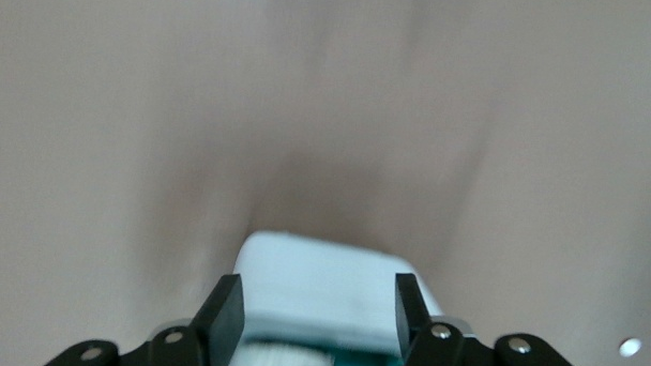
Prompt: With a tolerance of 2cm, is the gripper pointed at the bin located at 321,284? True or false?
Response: false

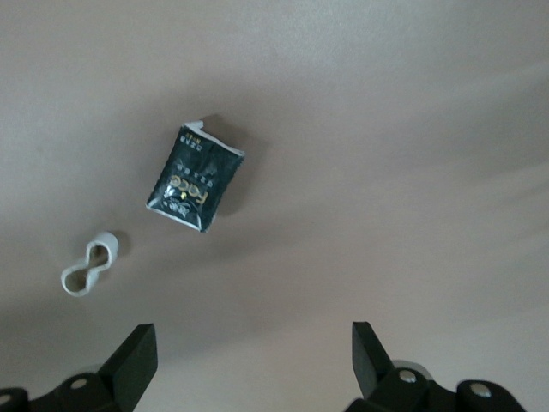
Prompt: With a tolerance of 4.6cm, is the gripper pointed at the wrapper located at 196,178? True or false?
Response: false

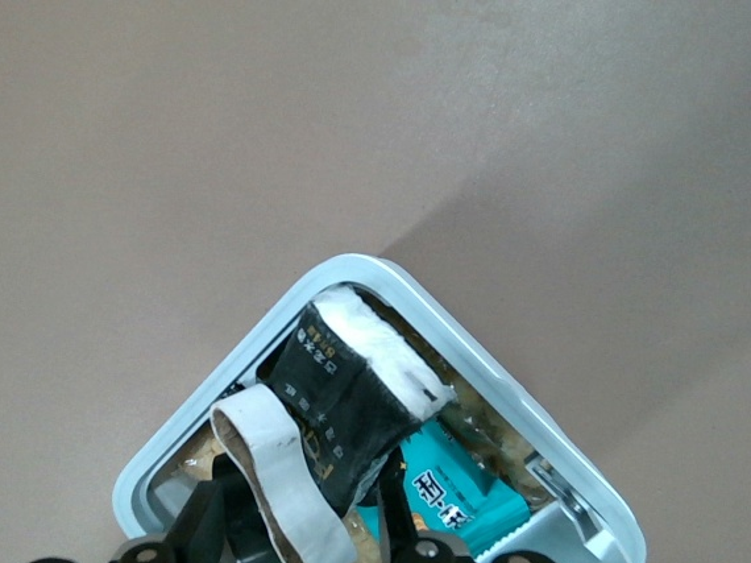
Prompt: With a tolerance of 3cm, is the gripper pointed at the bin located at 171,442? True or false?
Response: false

